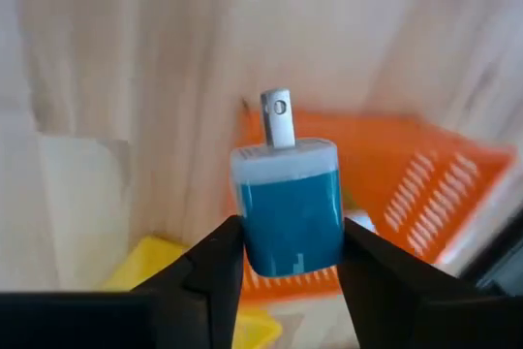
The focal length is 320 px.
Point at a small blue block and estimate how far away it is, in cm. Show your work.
Position in the image: (288, 209)
Opposite edges: (235, 189), (339, 174)
Size in pixels = sqrt((339 - 235)**2 + (189 - 174)**2) = 105 px
True size ~ 2.8 cm
Depth = focal length * true size / size in pixels = 320 * 2.8 / 105 = 8.5 cm
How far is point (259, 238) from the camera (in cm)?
8.6
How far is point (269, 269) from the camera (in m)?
0.09
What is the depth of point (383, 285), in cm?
7.1
